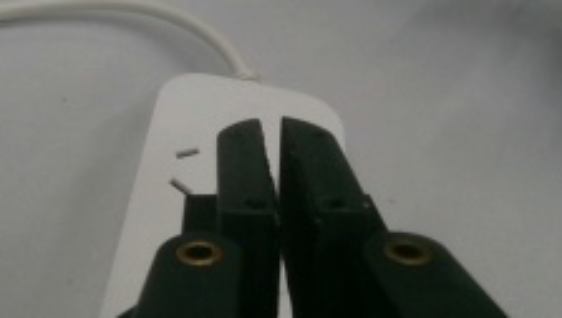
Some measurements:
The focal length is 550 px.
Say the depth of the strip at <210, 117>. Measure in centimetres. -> 18.4 cm
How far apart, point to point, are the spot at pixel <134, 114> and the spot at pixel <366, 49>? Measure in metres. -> 0.129 m
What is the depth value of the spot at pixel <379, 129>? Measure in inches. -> 9.8 in
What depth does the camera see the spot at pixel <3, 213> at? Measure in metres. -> 0.174 m
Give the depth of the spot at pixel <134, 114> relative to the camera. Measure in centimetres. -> 21.6 cm
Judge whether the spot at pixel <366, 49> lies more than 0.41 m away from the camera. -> Nope
